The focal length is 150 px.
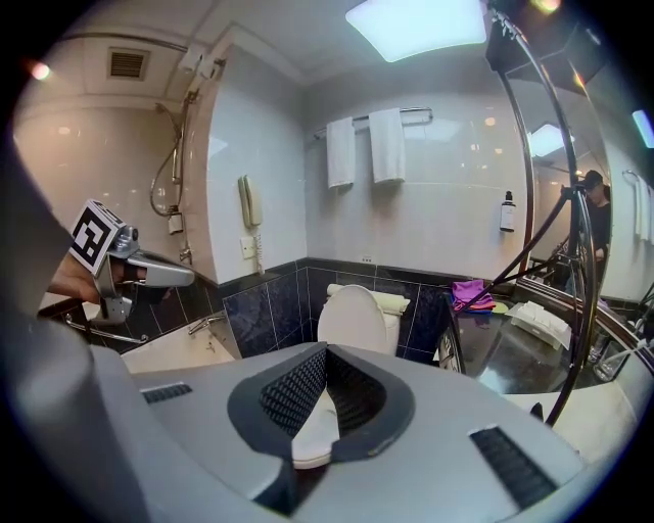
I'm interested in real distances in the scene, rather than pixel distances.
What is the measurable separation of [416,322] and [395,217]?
552mm

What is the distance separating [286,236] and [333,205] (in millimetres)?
312

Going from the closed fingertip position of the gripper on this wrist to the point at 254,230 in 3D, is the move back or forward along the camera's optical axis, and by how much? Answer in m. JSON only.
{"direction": "forward", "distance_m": 0.534}

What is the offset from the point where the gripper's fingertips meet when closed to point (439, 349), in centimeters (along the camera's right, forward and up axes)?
(44.3, 37.5, -27.0)

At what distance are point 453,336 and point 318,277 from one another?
2.561 ft

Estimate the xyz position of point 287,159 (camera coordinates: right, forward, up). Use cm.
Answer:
(-22.3, 74.0, 59.4)

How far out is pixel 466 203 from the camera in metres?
0.494

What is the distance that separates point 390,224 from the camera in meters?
0.693

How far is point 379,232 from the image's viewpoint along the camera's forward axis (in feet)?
2.397

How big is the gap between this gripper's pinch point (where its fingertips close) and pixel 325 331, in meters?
0.701

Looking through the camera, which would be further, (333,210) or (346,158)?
(333,210)

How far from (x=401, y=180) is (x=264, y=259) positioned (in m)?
0.708

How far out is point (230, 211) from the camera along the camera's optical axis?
0.543 m

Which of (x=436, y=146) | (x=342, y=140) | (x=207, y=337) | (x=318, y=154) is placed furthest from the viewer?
(x=207, y=337)

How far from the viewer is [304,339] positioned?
109.9cm

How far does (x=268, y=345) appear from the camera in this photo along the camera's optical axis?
0.798 meters

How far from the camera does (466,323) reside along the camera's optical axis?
1.321ft

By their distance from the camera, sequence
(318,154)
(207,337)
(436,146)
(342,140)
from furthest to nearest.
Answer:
(207,337)
(318,154)
(342,140)
(436,146)

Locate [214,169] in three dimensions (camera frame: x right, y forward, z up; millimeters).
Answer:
(-430, 447, 371)

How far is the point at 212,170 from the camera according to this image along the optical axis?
1.453ft

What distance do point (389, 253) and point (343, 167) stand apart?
0.472m

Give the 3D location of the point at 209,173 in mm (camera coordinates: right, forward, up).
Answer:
(-439, 440, 350)

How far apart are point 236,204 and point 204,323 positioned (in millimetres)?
852

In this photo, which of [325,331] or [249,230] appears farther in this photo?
[325,331]

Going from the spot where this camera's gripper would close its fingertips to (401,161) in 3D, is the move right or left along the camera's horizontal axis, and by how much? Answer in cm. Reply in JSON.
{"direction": "right", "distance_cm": 29.7}

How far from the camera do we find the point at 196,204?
1.709 feet

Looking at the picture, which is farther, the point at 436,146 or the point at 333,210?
the point at 333,210
